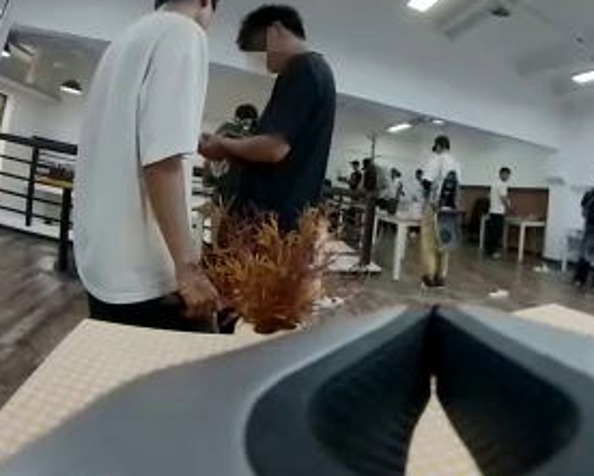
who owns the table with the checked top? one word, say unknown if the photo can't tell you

Unknown

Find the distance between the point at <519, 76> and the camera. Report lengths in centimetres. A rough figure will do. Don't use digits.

three hundred fifty-nine centimetres

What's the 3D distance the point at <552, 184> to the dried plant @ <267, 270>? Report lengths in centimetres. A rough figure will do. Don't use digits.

five hundred fifty-five centimetres

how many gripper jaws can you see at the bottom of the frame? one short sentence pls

There are two gripper jaws in view.

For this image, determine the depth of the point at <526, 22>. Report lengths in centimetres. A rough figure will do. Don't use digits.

two hundred sixty-one centimetres

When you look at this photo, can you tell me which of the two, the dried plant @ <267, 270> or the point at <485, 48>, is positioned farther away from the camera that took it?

the point at <485, 48>

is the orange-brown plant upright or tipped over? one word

Upright

